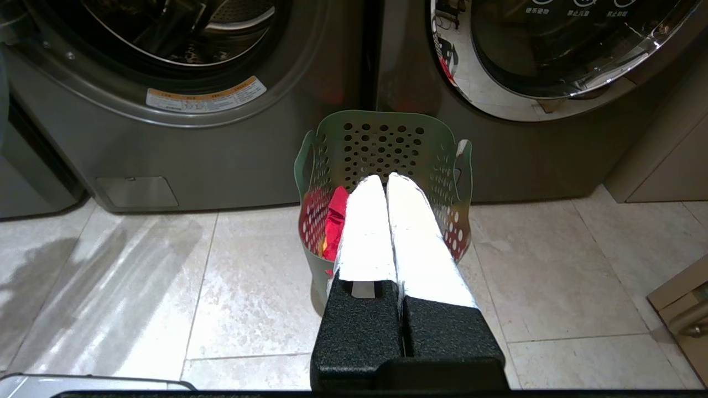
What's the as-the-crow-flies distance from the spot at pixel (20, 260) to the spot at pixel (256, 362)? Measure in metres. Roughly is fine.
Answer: Looks like 0.65 m.
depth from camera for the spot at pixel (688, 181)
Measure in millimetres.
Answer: I'd say 996 mm.
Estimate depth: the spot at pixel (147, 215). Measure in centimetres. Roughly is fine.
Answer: The depth is 96 cm.
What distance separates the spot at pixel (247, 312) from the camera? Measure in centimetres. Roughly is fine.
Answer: Maybe 81 cm.
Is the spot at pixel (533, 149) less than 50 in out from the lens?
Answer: yes
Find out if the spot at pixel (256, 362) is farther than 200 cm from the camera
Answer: no
